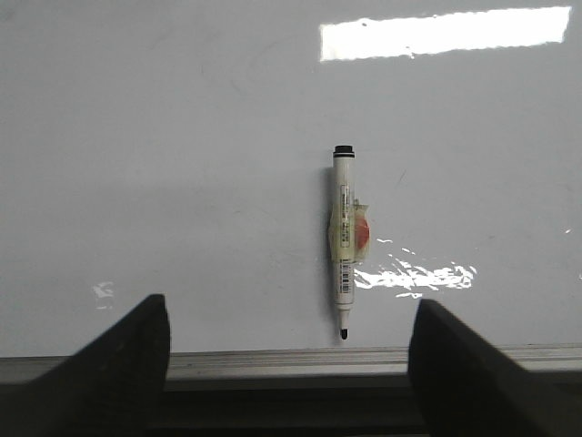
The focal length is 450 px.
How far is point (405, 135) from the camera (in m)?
0.346
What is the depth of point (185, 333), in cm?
33.1
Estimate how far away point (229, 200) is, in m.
0.341
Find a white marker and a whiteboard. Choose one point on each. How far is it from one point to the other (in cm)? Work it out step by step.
White marker: at (342, 225), depth: about 31.3 cm
Whiteboard: at (170, 129), depth: about 34.6 cm
Difference in the image plane: about 14.7 cm
Depth difference = 34.6 - 31.3 = 3.3 cm
Straight-line distance = sqrt(difference in the image plane^2 + depth difference^2) = sqrt(14.7^2 + 3.3^2) = 15.1 cm
